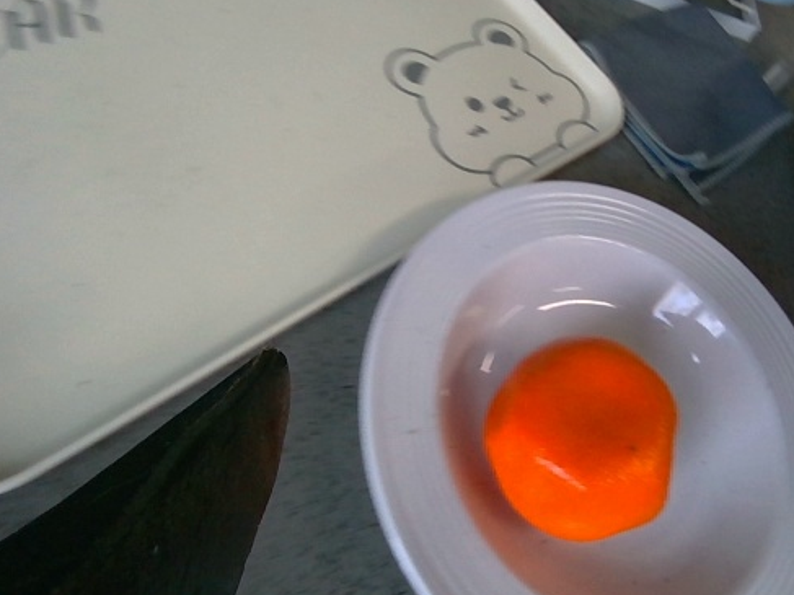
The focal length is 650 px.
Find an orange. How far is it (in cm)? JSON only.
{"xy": [579, 426], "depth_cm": 23.1}
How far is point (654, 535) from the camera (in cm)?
26.5
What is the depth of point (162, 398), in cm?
23.1
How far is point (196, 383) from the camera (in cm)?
24.3
